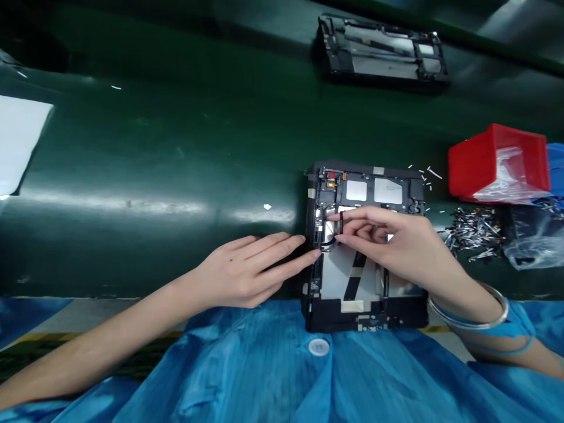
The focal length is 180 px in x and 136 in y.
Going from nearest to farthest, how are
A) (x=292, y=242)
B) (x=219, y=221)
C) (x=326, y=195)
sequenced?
(x=292, y=242) → (x=326, y=195) → (x=219, y=221)

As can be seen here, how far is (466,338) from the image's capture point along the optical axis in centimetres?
20.0

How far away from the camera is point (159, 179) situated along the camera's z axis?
248 mm

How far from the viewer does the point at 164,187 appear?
0.809ft

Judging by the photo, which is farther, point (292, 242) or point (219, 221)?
point (219, 221)

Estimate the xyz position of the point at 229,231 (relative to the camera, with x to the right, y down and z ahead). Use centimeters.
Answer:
(-6.9, 3.6, 24.6)

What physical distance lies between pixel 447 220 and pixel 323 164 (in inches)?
10.42

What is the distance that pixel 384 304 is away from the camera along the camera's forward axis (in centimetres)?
20.3

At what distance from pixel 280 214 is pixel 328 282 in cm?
12.6

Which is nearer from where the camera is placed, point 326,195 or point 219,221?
point 326,195

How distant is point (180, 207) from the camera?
24.3 cm

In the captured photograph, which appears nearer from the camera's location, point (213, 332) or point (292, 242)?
point (292, 242)

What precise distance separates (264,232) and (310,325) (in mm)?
146

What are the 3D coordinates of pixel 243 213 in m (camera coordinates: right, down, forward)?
(-0.052, 0.003, 0.252)

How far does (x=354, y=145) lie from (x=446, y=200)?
0.206 metres

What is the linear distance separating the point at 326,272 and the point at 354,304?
58mm

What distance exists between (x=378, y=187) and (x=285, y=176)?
12.7 centimetres

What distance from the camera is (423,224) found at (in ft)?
0.467

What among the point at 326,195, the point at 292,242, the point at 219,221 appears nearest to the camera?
the point at 292,242

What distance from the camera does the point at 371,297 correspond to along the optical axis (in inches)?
8.19

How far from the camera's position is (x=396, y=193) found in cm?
22.7

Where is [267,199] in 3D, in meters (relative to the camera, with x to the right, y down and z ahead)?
(-0.020, -0.023, 0.260)

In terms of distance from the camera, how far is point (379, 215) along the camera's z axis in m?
0.159
